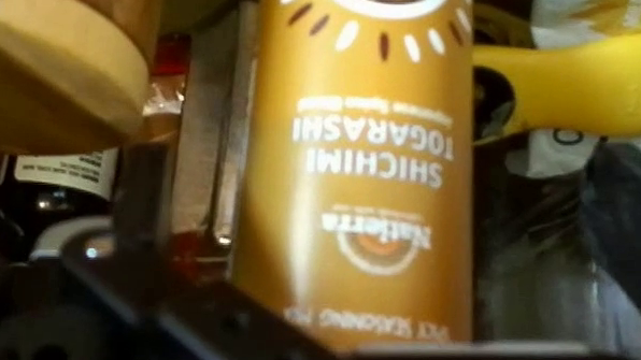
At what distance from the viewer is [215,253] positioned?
227mm

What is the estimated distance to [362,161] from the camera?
0.149 metres

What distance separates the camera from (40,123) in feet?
0.532

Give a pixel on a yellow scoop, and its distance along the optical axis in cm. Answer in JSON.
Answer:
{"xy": [586, 85], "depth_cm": 21.7}

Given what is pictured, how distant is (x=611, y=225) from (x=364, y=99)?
0.177ft

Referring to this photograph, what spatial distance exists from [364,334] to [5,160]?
0.163 meters

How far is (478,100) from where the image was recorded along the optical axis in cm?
22.2

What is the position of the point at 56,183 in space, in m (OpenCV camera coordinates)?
(-0.086, 0.001, 0.249)

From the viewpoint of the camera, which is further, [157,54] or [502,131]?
[157,54]

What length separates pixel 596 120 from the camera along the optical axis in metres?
0.223

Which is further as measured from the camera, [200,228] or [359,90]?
[200,228]

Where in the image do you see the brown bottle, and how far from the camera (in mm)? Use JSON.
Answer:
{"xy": [361, 96], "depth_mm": 152}

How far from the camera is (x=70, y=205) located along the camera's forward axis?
25.6 cm

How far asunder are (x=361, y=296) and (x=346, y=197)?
0.018 meters

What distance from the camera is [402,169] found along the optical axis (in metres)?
0.150

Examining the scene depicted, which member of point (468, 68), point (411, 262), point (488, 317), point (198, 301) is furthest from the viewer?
point (488, 317)

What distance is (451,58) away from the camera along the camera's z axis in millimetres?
163

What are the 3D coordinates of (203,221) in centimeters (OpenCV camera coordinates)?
(-3.5, 1.2, 23.3)

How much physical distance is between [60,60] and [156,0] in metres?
0.029
